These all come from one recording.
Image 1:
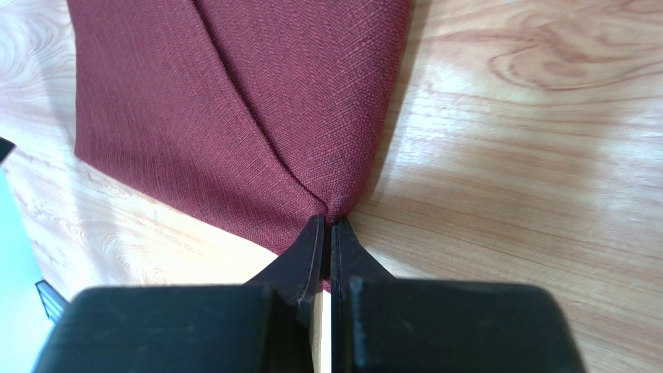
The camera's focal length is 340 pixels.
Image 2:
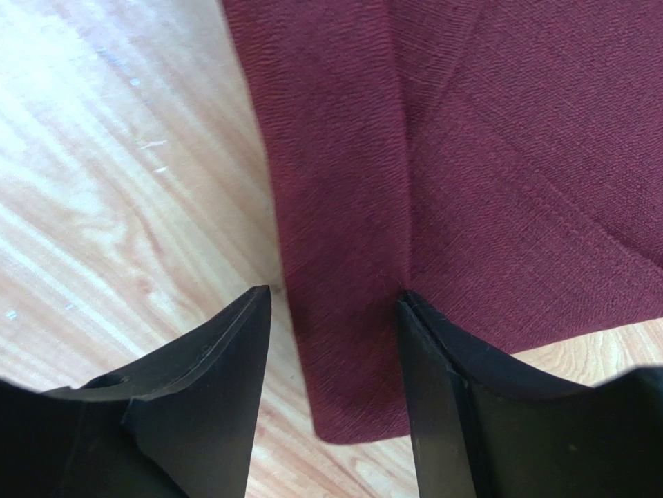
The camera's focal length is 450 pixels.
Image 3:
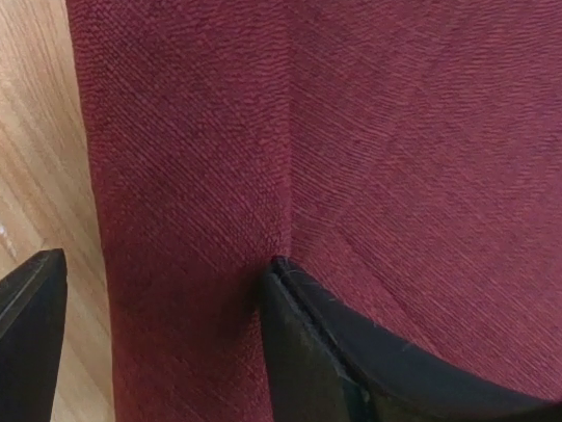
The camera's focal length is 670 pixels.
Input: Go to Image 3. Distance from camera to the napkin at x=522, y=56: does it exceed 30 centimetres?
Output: No
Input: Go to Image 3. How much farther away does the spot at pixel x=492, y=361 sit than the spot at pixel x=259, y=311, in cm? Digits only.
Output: 5.0
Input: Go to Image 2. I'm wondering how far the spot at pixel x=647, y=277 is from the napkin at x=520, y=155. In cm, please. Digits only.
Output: 7.6
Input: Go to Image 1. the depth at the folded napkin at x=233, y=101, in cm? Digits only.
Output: 15.8
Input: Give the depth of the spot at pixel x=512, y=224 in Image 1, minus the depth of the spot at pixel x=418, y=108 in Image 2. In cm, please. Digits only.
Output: -3.2
